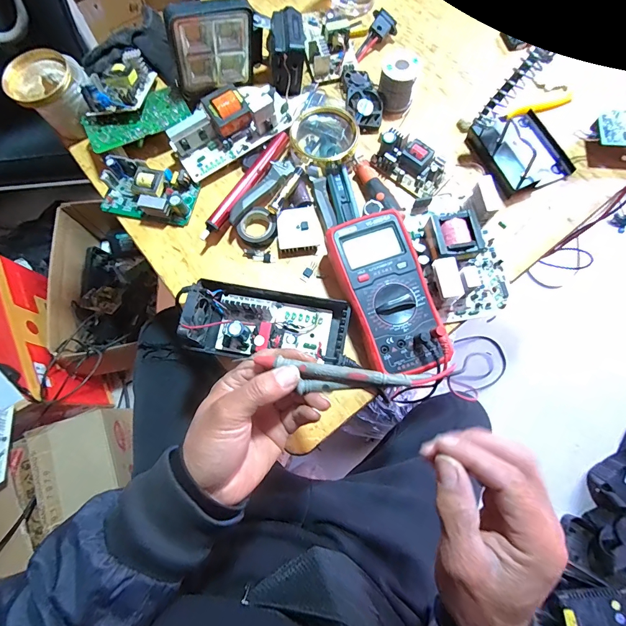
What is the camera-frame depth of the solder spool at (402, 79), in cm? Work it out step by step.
Opposite edges: (406, 50), (385, 115)
Actual span parallel to the image plane: about 9.4 cm
Span in pixels = sqrt((406 - 385)^2 + (115 - 50)^2) = 68 px
Focal length: about 350 px
Distance from the camera = focal length * actual span / span in pixels = 350 * 9.4 / 68 = 48.4 cm
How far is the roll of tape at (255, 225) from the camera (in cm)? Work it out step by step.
Opposite edges: (257, 206), (257, 249)
Actual span parallel to the image plane: about 5.4 cm
Span in pixels = 249 - 206 = 43 px
Distance from the camera = focal length * actual span / span in pixels = 350 * 5.4 / 43 = 44.0 cm
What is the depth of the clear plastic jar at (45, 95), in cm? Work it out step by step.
Opposite edges: (66, 55), (66, 144)
Actual span parallel to the image plane: about 12.2 cm
Span in pixels = 144 - 55 = 89 px
Distance from the camera = focal length * actual span / span in pixels = 350 * 12.2 / 89 = 48.0 cm
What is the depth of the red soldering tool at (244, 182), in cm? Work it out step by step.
Opposite edges: (288, 134), (200, 239)
Actual span parallel to the image plane: about 17.8 cm
Span in pixels = sqrt((288 - 200)^2 + (239 - 134)^2) = 137 px
Distance from the camera = focal length * actual span / span in pixels = 350 * 17.8 / 137 = 45.5 cm
